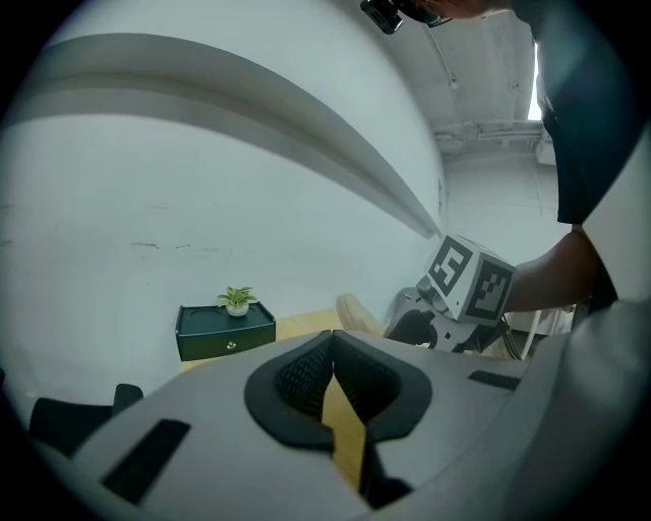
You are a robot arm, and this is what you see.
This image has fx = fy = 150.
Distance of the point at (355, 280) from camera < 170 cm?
Yes.
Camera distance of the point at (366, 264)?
Somewhere near 88.4 cm.
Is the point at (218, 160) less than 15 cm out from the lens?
No.
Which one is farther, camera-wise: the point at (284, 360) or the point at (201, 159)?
Farther: the point at (201, 159)
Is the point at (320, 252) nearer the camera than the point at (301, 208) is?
No.
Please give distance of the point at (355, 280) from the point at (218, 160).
Estimated: 78.0 cm.
